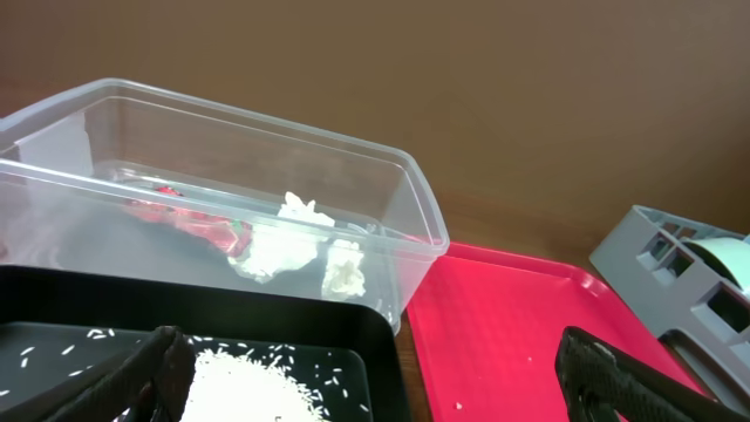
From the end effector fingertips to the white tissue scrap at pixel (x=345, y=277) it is 0.183 m.
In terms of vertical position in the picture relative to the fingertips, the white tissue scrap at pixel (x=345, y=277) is further up.
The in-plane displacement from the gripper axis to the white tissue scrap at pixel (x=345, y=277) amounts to 0.022 m left and 0.092 m down.
